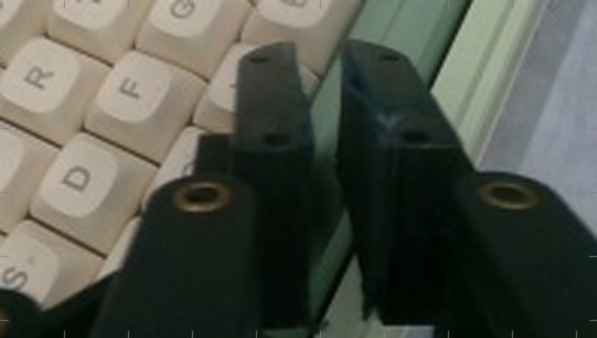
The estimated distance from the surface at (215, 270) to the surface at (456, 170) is 3.4 cm.
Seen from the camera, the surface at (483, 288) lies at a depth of 6.8 cm.
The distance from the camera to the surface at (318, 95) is 11.2 cm.
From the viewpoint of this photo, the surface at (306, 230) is 8.4 cm away.
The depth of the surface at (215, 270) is 6.5 cm.
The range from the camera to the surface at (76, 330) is 6.8 cm.
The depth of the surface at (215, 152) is 9.4 cm.
